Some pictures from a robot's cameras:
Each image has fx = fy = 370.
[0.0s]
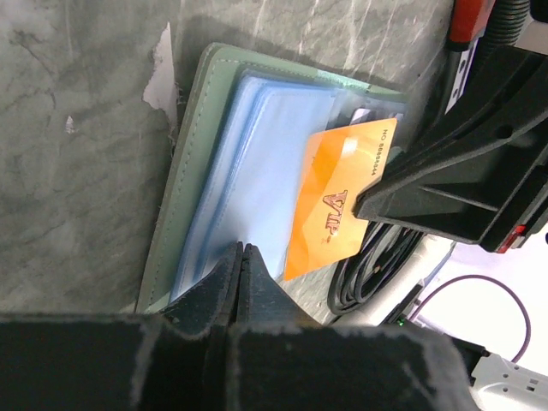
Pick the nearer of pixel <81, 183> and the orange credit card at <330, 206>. Pixel <81, 183> is nearer the lens.
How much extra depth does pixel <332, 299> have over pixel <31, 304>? Depth difference is 193 mm.
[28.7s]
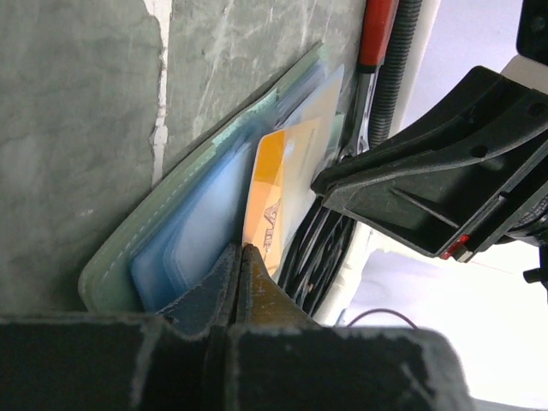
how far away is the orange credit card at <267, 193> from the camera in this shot It's about 154 mm away.
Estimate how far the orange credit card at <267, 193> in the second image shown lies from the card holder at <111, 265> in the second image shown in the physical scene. About 78 mm apart.
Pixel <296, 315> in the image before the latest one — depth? 79 mm, roughly.
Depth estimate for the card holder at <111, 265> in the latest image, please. I'd say 88 mm.
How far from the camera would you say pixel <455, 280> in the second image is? The depth is 735 mm.
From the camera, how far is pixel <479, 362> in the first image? Estimated at 503 mm.
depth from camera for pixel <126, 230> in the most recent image 92 mm.
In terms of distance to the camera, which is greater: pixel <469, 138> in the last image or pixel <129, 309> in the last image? Pixel <469, 138> in the last image is more distant.
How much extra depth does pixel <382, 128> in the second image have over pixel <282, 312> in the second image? 251 mm.
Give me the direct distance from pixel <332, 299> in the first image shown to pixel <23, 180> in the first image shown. They're about 246 mm apart.
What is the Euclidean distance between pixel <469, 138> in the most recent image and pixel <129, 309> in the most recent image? I get 181 mm.
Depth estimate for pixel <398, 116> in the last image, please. Maybe 380 mm.
